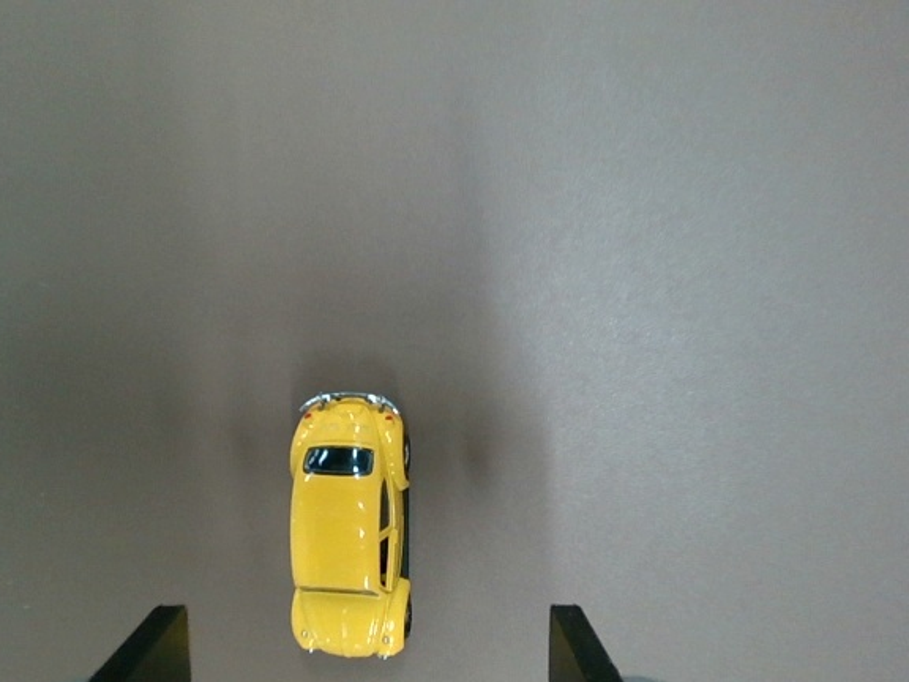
Question: Measure how far the yellow beetle car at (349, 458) sits above or below the gripper's centerline in the wrist view. [m] Count up as positive.
Answer: 0.031

Question: How far in front of the tool tip does the yellow beetle car sit along the tool axis, ignoring sideways offset, in m?
Answer: 0.061

Question: Quick one: lateral offset from the jaws to the yellow beetle car, in m? Positive means right.
Answer: -0.011

